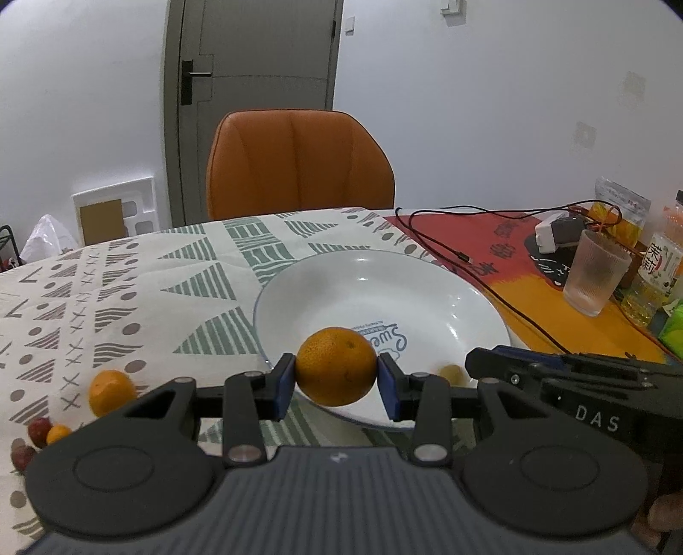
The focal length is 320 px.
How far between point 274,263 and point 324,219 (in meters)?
0.157

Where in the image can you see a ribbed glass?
[596,276]

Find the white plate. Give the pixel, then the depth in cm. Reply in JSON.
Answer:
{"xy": [470, 295], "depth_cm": 27.8}

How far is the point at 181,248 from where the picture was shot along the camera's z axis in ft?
1.192

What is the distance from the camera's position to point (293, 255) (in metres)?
0.367

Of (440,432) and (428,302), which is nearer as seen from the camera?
(440,432)

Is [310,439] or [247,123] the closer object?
[310,439]

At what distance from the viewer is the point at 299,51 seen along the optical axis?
1277 mm

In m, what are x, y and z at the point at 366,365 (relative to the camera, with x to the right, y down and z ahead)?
(0.012, 0.034, 0.134)

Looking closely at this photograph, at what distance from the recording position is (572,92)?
0.492 metres

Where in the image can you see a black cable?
(515, 310)

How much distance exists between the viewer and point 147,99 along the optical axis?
108.6 centimetres

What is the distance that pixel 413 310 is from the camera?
0.294 m

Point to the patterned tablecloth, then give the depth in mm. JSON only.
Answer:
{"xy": [128, 290], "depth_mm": 275}

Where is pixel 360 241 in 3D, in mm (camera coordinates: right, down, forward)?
(29, -58, 416)

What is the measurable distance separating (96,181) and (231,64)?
0.866 m

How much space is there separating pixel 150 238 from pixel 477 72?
948mm

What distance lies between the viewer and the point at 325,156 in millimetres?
727

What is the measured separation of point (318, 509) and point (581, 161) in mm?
830

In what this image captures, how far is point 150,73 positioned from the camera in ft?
3.357

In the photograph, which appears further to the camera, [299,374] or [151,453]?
[299,374]

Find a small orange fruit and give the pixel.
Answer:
(58, 433)
